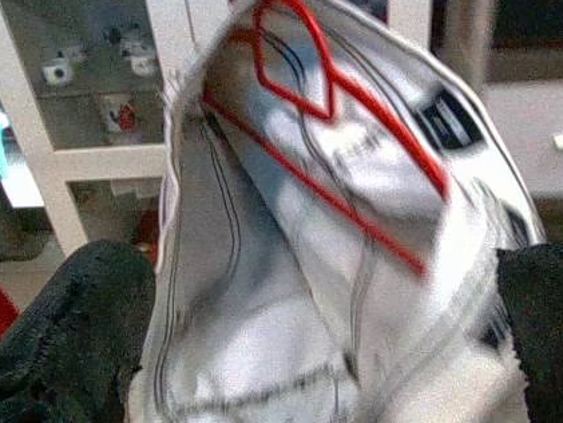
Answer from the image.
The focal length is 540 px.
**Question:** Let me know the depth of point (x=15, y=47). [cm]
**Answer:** 87.2

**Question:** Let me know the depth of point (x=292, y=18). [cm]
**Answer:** 28.4

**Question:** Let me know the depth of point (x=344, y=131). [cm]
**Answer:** 27.3

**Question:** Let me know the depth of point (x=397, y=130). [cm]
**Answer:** 24.3

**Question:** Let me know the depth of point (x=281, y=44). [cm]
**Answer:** 29.6

